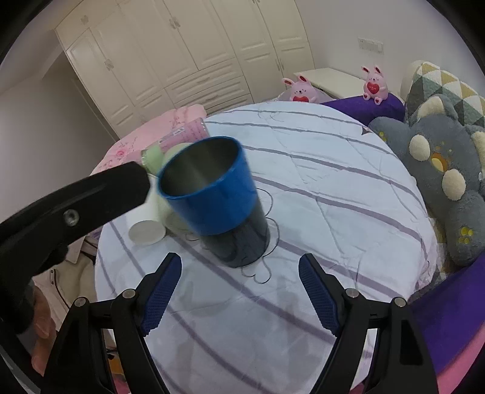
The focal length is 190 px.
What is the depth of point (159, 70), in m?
1.36
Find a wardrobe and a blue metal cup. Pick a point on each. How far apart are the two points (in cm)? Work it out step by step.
Wardrobe: at (138, 73), depth ≈ 132.4 cm
Blue metal cup: at (226, 186), depth ≈ 10.8 cm
Offset across the image ≈ 168.6 cm
Depth offset = 132.4 - 10.8 = 121.6 cm
Straight-line distance = √(offset across the image² + depth offset²) = √(168.6² + 121.6²) = 207.9 cm
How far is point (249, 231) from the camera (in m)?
0.15
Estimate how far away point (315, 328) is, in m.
0.12
